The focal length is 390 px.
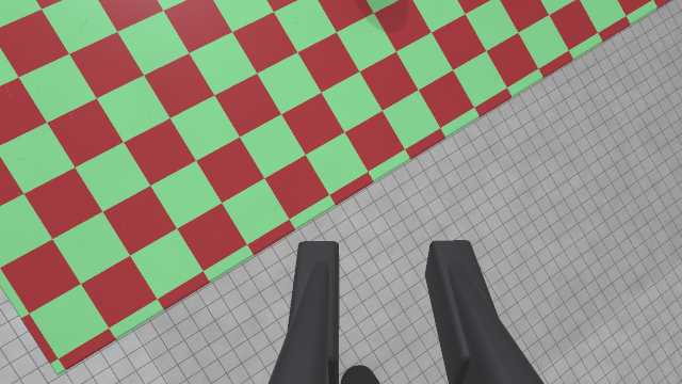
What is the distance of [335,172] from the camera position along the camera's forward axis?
0.36 meters

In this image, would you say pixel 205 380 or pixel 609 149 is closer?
pixel 205 380

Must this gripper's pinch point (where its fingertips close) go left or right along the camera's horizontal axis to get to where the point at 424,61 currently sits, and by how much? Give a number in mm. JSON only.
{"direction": "right", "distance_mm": 71}

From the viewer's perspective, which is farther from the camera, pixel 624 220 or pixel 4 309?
pixel 624 220

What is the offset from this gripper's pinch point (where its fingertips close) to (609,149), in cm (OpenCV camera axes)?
(76.7, -14.0, 103.4)

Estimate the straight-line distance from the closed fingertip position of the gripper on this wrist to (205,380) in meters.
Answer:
0.96

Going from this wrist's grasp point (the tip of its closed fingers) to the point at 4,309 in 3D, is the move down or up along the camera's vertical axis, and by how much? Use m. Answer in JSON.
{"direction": "down", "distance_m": 0.236}

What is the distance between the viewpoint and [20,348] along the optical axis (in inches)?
33.35

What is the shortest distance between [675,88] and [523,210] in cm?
64.2

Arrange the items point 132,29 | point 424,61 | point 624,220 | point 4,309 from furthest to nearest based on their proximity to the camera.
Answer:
point 624,220 > point 4,309 > point 424,61 > point 132,29

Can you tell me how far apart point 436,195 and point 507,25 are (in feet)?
2.18

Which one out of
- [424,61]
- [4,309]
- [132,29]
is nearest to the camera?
[132,29]

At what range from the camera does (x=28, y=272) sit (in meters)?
0.31

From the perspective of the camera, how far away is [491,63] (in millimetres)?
397

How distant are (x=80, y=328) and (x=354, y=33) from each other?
347mm

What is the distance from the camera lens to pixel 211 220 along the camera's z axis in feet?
1.11

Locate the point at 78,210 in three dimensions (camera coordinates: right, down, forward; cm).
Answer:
(-21.5, 1.5, 32.2)

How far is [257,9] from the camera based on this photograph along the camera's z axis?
358 millimetres

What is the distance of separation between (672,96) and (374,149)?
1.30 metres

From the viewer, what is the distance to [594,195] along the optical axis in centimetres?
112.2

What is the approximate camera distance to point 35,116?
32.0 centimetres

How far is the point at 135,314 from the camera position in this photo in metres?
0.33

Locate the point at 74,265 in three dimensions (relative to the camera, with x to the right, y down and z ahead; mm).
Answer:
(-217, 59, 319)

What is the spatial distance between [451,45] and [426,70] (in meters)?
0.04

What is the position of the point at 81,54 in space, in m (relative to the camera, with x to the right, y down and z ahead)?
(-0.218, -0.115, 0.329)

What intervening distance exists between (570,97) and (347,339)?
0.92 metres

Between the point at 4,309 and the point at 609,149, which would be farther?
the point at 609,149
